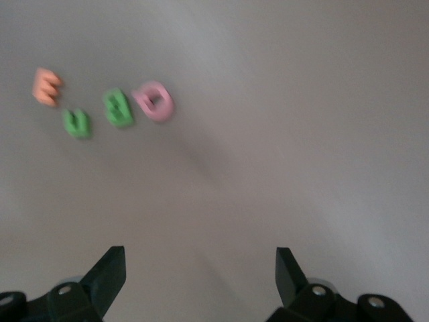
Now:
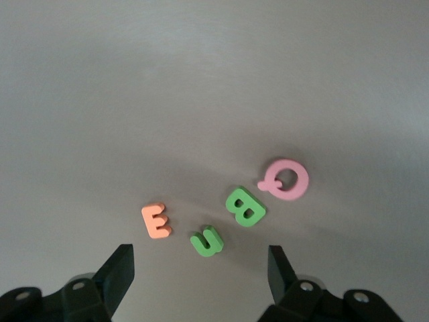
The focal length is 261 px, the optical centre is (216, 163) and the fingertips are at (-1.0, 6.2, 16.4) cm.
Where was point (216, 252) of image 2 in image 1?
[80, 136]
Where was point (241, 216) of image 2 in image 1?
[111, 113]
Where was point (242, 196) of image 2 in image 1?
[119, 97]
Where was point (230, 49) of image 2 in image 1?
out of view
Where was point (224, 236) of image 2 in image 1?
[92, 125]
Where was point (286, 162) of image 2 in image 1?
[157, 84]
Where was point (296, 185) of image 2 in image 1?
[161, 109]
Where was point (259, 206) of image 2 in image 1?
[127, 111]
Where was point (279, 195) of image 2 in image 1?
[146, 111]
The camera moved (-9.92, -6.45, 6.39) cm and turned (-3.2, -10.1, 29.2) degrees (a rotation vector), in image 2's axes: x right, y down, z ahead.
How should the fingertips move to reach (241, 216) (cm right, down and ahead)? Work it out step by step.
Match in image 1: (111, 113)
Lens distortion: small
With the camera's turn undone = (111, 113) rotated by (3.2, 10.1, -29.2) degrees = (145, 145)
Shift in x = 145 − 241 = -96 px
Pixels from centre = 145 − 216 = -71 px
Depth = (focal length × move right − pixels from centre × move ahead) / shift = (261 × (-9.92) − (-71) × 6.39) / (-96) = (-2589.12 − (-453.69)) / (-96) = -2135.43 / (-96) = 22.2 cm
Right of the camera = (x − centre x) × depth / focal length = (241 − 216) × 22.2 / 261 = 2.1 cm
Down from the camera = (y − centre y) × depth / focal length = (216 − 163) × 22.2 / 261 = 4.5 cm
From the fingertips = (right, down, depth) − fingertips = (2.1, 4.5, 22.2) − (-1.0, 6.2, 16.4) = (3.1, -1.7, 5.8) cm
Would closing now pinch that exact spot? no
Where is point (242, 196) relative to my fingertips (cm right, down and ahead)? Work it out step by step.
Match in image 1: (119, 97)
Lens distortion: small
With the camera's turn undone = (119, 97) rotated by (3.2, 10.1, -29.2) degrees = (144, 128)
Shift in x = 144 − 242 = -98 px
Pixels from centre = 144 − 216 = -72 px
Depth = (focal length × move right − pixels from centre × move ahead) / shift = (261 × (-9.92) − (-72) × 6.39) / (-98) = (-2589.12 − (-460.08)) / (-98) = -2129.04 / (-98) = 21.7 cm
Right of the camera = (x − centre x) × depth / focal length = (242 − 216) × 21.7 / 261 = 2.2 cm
Down from the camera = (y − centre y) × depth / focal length = (196 − 163) × 21.7 / 261 = 2.7 cm
From the fingertips = (right, down, depth) − fingertips = (2.2, 2.7, 21.7) − (-1.0, 6.2, 16.4) = (3.2, -3.5, 5.3) cm
Would closing now pinch that exact spot? no
